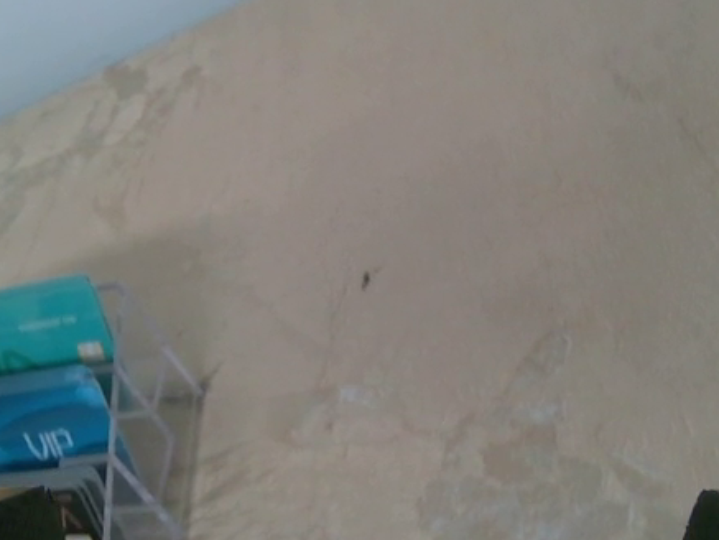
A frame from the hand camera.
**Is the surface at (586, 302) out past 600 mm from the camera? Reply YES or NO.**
NO

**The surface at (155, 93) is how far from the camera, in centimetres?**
about 42.4 cm

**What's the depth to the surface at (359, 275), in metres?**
about 0.302 m

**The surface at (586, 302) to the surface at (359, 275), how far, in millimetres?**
about 101 mm

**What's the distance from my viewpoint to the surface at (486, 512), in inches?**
about 9.1 in

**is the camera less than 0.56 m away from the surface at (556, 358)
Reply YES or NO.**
YES

